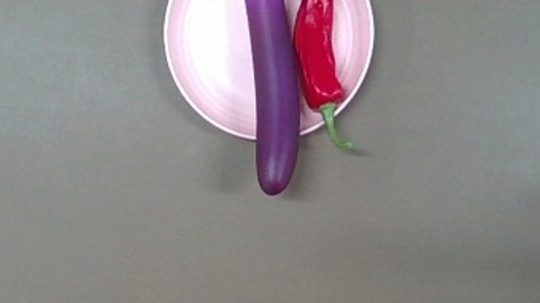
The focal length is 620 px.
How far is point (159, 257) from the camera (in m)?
0.638
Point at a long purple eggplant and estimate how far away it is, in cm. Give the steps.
Location: (277, 78)
Opposite edges: (252, 56), (293, 53)
Span in pixels = sqrt((293 - 252)^2 + (56 - 53)^2) = 41 px
Real span: about 3.7 cm
Distance from the camera = focal length * real span / span in pixels = 620 * 3.7 / 41 = 56.0 cm
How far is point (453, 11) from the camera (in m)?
0.602
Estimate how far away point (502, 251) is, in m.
0.632
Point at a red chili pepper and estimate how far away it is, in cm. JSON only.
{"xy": [312, 30], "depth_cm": 56.0}
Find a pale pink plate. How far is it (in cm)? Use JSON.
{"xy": [207, 37], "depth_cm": 60.0}
